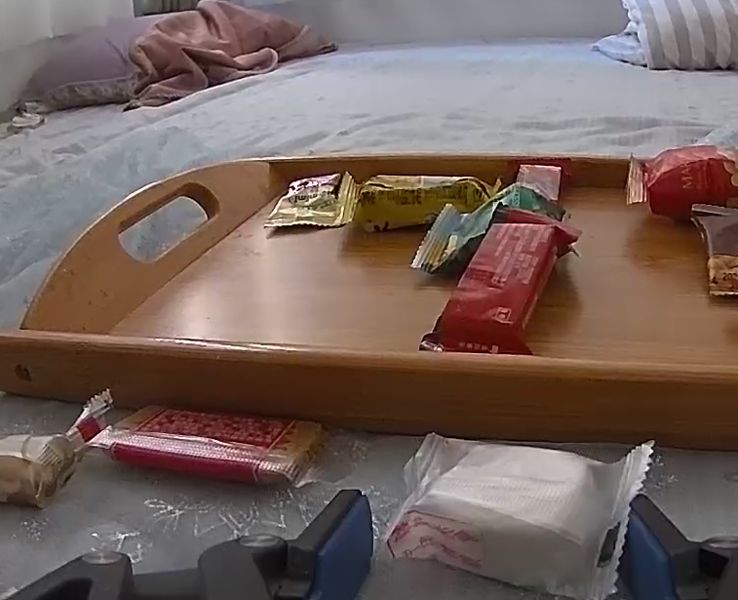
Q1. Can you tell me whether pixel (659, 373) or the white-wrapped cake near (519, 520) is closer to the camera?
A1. Should be the white-wrapped cake near (519, 520).

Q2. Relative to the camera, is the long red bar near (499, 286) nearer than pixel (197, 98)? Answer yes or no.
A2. yes

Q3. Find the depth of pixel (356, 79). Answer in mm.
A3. It's 1079 mm away.

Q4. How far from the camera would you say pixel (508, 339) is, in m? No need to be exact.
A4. Approximately 0.22 m.

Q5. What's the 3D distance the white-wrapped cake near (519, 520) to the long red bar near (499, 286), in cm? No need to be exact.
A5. My estimate is 12 cm.

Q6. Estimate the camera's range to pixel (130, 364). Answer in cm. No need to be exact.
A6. About 23 cm.

